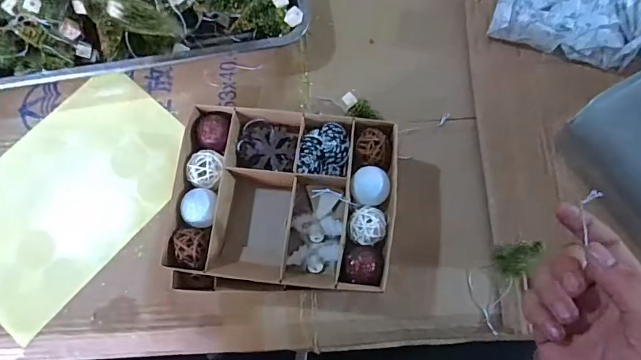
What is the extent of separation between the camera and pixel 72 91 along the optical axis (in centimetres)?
57.6

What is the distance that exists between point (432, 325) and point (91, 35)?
1.696 ft

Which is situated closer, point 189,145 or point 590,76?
point 189,145

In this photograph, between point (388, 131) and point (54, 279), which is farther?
point (54, 279)

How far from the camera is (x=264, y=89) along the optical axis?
0.560 meters

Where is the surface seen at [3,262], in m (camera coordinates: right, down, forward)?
(-0.346, 0.091, 0.507)

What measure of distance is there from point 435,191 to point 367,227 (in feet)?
0.383

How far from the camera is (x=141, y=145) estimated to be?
1.791ft

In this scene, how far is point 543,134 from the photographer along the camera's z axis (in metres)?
0.509

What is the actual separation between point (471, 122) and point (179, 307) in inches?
15.12

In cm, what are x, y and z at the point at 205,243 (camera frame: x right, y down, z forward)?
(-10.8, 6.0, 43.6)

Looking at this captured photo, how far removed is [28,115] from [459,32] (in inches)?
21.06

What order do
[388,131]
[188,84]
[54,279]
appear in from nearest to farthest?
1. [388,131]
2. [54,279]
3. [188,84]

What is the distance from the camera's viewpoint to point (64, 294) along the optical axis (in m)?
0.504

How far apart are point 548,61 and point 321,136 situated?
287 millimetres

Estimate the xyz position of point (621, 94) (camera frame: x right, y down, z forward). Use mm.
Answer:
(289, -82, 444)

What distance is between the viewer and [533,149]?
507mm

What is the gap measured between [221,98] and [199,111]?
91 millimetres

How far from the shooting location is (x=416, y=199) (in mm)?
511

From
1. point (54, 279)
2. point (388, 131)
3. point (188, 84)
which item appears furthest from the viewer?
point (188, 84)

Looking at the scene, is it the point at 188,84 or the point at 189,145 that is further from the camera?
the point at 188,84

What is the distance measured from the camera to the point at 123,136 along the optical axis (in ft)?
1.795

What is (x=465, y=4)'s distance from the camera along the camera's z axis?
22.24 inches
